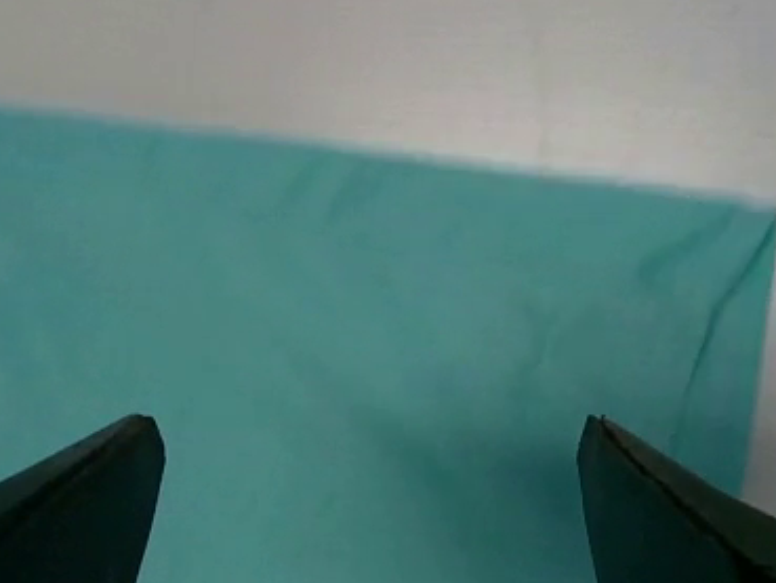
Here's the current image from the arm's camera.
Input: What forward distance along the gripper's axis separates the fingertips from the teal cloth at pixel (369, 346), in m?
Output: Roughly 0.105 meters ahead of the tips.
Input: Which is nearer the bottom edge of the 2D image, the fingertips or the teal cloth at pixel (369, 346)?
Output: The fingertips are nearer the bottom of the 2D image than the teal cloth at pixel (369, 346).
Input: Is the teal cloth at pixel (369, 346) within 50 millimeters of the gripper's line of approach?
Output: no
